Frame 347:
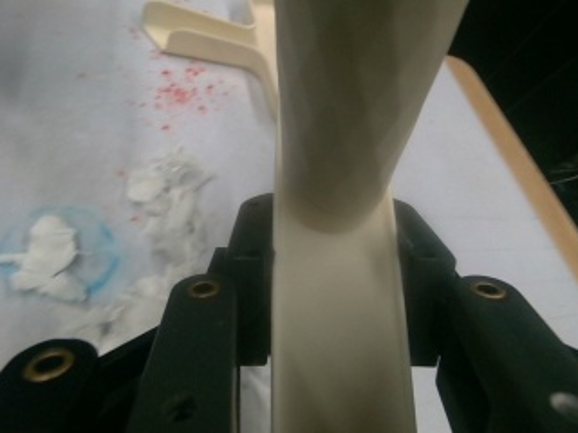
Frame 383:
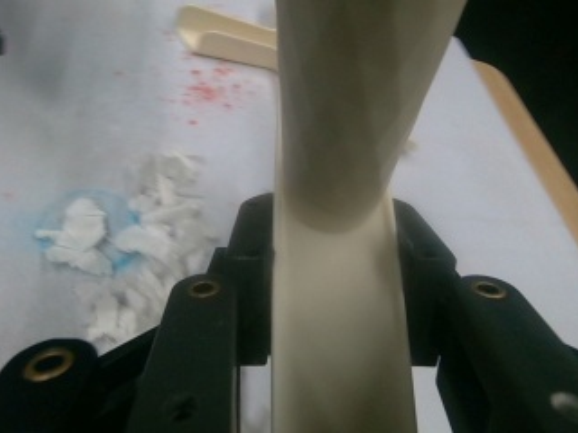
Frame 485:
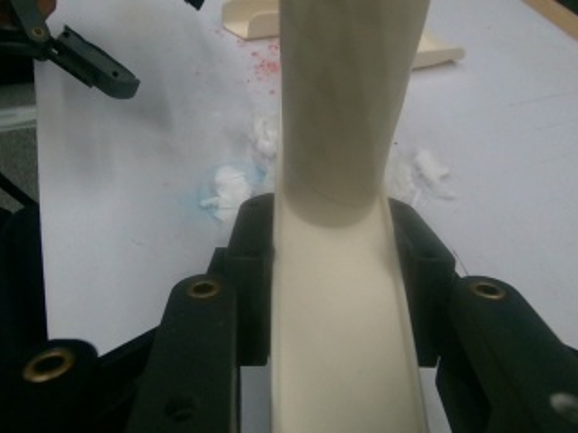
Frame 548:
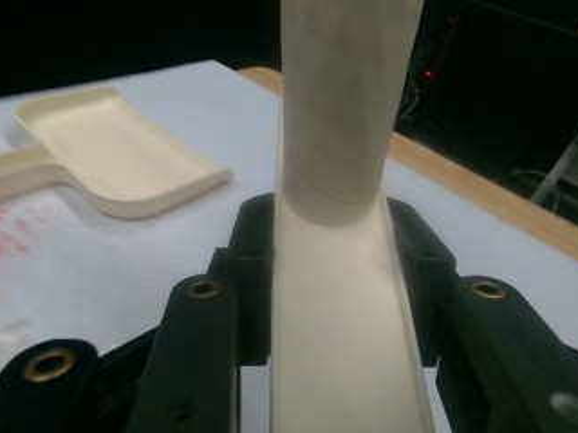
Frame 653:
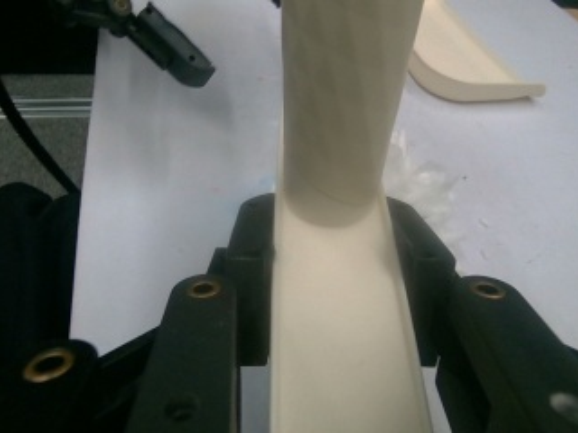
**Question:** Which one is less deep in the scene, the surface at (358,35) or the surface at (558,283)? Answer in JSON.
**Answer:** {"estimate": "surface at (358,35)"}

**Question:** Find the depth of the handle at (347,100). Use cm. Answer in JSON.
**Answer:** {"estimate_cm": 7.8}

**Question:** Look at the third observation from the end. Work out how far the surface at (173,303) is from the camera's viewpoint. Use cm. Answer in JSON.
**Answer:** {"estimate_cm": 6.8}

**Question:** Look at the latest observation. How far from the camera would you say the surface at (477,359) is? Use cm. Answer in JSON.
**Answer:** {"estimate_cm": 6.0}

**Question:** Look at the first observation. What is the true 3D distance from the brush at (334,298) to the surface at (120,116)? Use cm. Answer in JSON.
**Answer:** {"estimate_cm": 20.2}

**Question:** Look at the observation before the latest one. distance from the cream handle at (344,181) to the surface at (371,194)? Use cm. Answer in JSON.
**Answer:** {"estimate_cm": 0.9}

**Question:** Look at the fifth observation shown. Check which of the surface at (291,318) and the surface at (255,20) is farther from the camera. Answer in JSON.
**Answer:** {"estimate": "surface at (255,20)"}

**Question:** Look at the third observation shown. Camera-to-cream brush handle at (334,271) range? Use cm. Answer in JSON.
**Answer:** {"estimate_cm": 8.5}

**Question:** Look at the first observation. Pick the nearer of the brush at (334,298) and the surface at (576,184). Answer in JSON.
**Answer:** {"estimate": "brush at (334,298)"}

